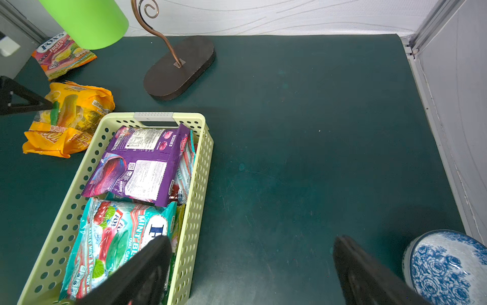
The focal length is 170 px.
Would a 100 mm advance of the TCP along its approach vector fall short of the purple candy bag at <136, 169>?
Yes.
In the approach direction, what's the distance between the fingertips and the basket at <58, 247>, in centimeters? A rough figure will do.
11
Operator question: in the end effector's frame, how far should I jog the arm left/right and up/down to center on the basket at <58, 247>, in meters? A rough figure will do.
left: 0.30, down: 0.16
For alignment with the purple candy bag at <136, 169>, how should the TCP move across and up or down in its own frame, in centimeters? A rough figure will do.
left: 20, down: 8
